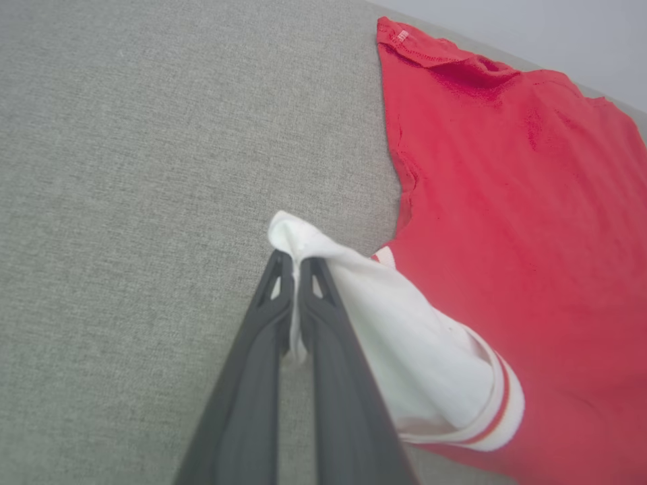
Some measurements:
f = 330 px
### The spot at column 136, row 106 is how far from the camera? Reply in plain English.
Relative to the camera, the spot at column 136, row 106 sits at a depth of 19.9 cm.

### The spot at column 219, row 274 is how far from the camera? Reply in plain English.
Relative to the camera, the spot at column 219, row 274 sits at a depth of 17.0 cm.

### The spot at column 171, row 342 is how far from the camera? Reply in plain English.
Relative to the camera, the spot at column 171, row 342 sits at a depth of 15.4 cm.

### The spot at column 284, row 141 is how far from the camera? Reply in plain English.
Relative to the camera, the spot at column 284, row 141 sits at a depth of 21.6 cm.

